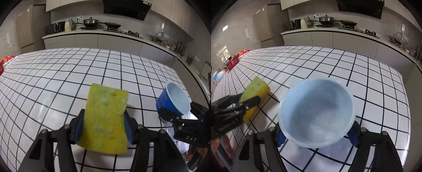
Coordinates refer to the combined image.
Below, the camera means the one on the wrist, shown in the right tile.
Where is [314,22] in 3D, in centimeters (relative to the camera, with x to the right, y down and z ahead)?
(-6.6, -160.1, 137.2)

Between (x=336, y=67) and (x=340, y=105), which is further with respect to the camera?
(x=336, y=67)

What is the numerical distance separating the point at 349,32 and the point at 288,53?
3.747 feet

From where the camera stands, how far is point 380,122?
101 mm

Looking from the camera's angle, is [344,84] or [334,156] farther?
[344,84]

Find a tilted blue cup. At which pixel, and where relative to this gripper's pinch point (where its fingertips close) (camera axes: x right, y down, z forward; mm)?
(316,113), offset (-2, -4, -16)

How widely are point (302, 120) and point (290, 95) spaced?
1.60 inches

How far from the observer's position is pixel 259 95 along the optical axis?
131mm

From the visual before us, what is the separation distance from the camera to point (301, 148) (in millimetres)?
92

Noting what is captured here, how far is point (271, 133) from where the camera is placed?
63 millimetres

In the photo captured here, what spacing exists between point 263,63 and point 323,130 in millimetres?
345

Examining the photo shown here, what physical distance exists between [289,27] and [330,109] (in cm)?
208.4

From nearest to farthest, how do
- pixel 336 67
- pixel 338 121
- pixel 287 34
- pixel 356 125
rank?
pixel 356 125 < pixel 338 121 < pixel 336 67 < pixel 287 34

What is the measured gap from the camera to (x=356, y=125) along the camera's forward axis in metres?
0.077

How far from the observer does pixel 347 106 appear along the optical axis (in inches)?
3.55

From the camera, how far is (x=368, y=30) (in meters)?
0.908

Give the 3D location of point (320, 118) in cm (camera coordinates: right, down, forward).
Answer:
(0.4, 3.9, 11.0)

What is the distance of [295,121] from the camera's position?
99mm
